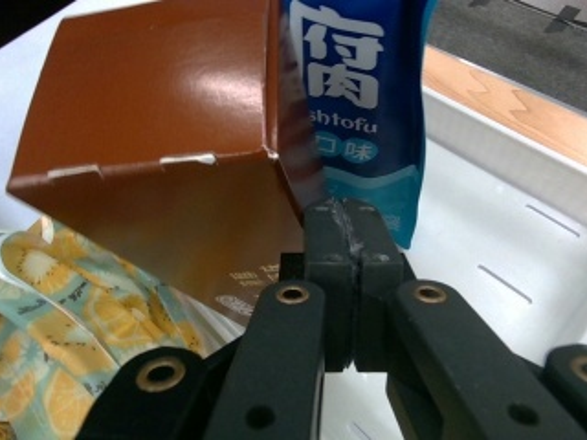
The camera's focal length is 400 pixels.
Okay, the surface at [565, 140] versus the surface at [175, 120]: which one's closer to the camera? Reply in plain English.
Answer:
Between the surface at [565, 140] and the surface at [175, 120], the lens is nearest to the surface at [175, 120].
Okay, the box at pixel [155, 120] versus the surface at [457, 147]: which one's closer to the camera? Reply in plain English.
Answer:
Between the box at pixel [155, 120] and the surface at [457, 147], the lens is nearest to the box at pixel [155, 120].
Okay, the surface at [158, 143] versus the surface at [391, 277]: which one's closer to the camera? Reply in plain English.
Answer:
Between the surface at [158, 143] and the surface at [391, 277], the lens is nearest to the surface at [391, 277].
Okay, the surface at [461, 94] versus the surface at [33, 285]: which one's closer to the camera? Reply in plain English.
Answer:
Between the surface at [461, 94] and the surface at [33, 285], the lens is nearest to the surface at [33, 285].
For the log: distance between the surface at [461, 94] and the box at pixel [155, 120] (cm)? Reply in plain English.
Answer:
The estimated distance from the box at pixel [155, 120] to the surface at [461, 94] is 30.0 cm.
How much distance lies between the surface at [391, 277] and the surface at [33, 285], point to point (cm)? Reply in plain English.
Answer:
The surface at [33, 285] lies at a distance from the surface at [391, 277] of about 19.2 cm.
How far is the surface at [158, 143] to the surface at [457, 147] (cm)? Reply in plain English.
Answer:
The distance separating the surface at [158, 143] and the surface at [457, 147] is roughly 23.2 cm.
